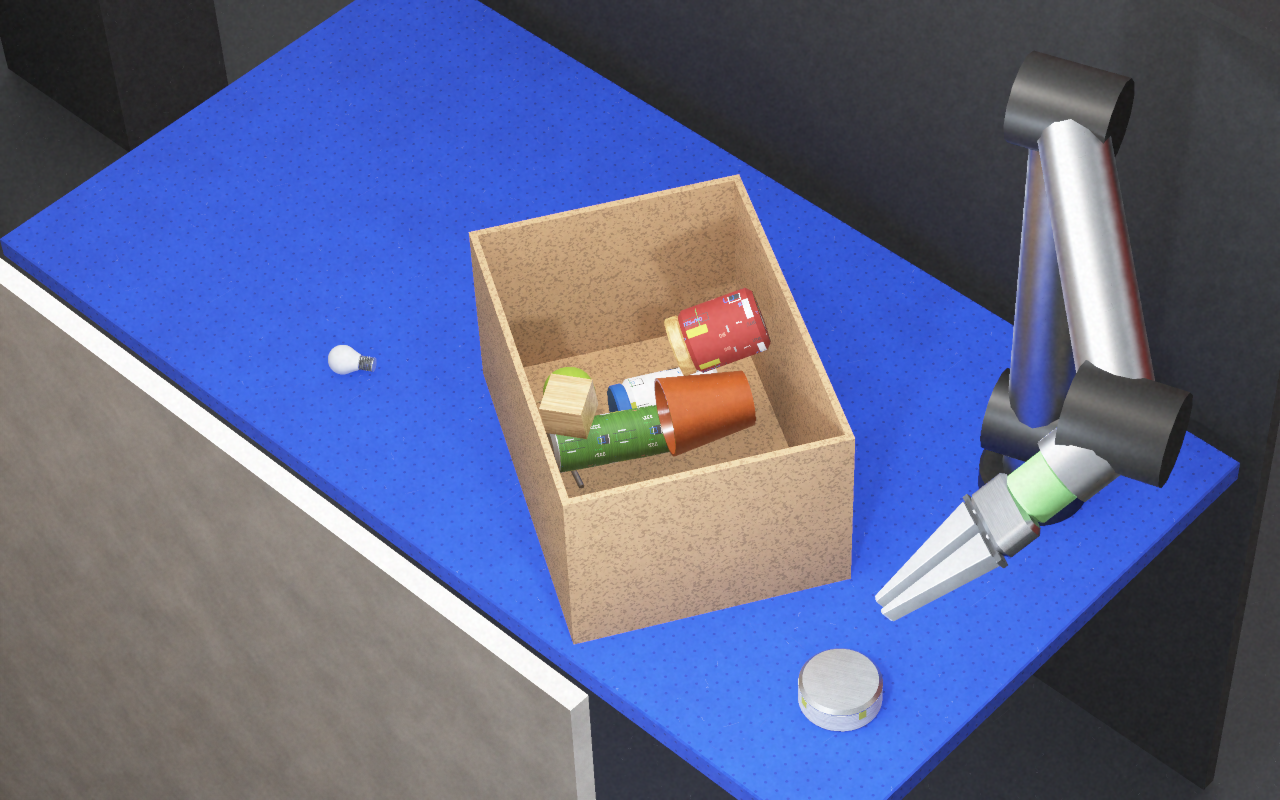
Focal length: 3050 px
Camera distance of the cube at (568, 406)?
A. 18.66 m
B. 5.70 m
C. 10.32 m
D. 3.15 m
D. 3.15 m

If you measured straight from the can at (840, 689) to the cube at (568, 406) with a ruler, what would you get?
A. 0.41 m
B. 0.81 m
A. 0.41 m

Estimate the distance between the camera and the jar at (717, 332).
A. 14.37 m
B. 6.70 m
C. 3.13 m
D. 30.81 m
C. 3.13 m

